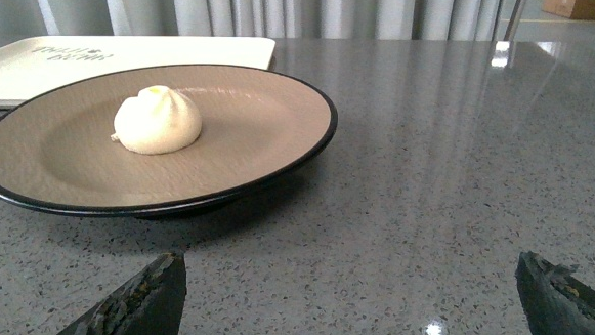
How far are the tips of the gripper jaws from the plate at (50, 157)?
The distance separating the plate at (50, 157) from the fingertips is 23.3 cm.
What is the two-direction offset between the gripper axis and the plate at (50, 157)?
Aligning the claw with the plate at (50, 157) in the gripper's frame takes 17.2 cm left and 5.0 cm down.
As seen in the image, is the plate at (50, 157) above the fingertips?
Yes.
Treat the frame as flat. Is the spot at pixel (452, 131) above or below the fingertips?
The spot at pixel (452, 131) appears above the fingertips in the frame.
